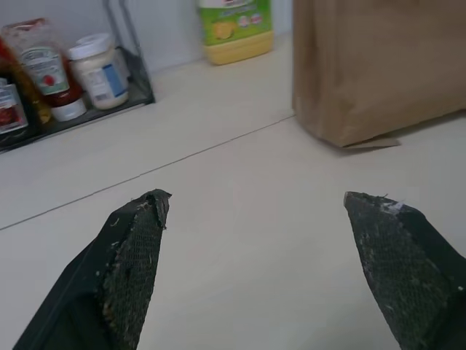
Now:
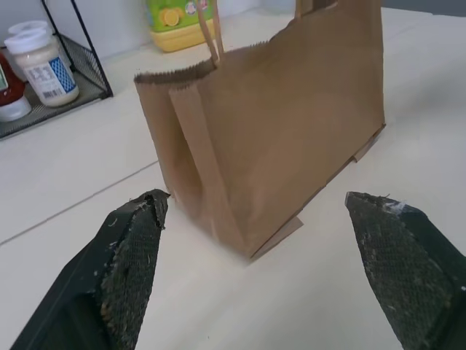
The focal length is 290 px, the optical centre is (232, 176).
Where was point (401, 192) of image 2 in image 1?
[457, 217]
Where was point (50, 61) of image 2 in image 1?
[104, 67]
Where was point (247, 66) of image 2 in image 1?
moved
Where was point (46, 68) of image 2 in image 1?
[99, 73]
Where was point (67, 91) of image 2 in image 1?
[116, 95]
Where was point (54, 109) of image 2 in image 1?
[103, 111]
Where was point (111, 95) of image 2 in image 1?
[154, 101]
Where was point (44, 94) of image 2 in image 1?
[96, 97]
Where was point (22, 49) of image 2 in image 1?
[81, 55]
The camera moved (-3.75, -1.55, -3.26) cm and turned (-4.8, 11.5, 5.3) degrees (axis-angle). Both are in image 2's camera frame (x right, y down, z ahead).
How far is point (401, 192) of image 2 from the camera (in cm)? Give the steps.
Same point in image 1: (457, 217)
Lens distortion: small
Without the rotation = (457, 217) rotated by (4.8, -11.5, -5.3) degrees = (376, 173)
Shift in x = 376 - 401 = -25 px
Pixels from centre = 376 - 232 = 144 px
Depth = (focal length × move right - pixels from centre × move ahead) / shift = (290 × (-3.75) - 144 × (-3.26)) / (-25) = (-1087.5 - (-469.44)) / (-25) = -618.06 / (-25) = 24.7 cm
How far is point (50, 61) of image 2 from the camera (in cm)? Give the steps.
Same point in image 1: (104, 67)
Lens distortion: small
Without the rotation = (104, 67) rotated by (4.8, -11.5, -5.3) degrees = (7, 40)
Shift in x = 7 - 50 = -43 px
Pixels from centre = 7 - 232 = -225 px
Depth = (focal length × move right - pixels from centre × move ahead) / shift = (290 × (-3.75) - (-225) × (-3.26)) / (-43) = (-1087.5 - 733.5) / (-43) = -1821 / (-43) = 42.3 cm
